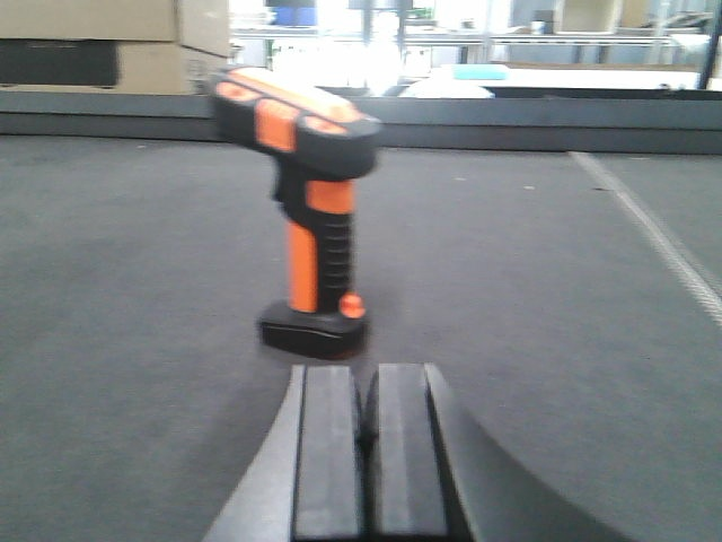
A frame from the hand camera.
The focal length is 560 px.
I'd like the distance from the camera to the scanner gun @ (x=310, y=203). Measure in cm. I'd say 33.4cm.
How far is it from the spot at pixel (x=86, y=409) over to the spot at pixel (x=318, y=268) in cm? Approximately 16.2cm.
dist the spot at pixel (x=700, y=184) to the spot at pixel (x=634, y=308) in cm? Straight line: 38.9cm.
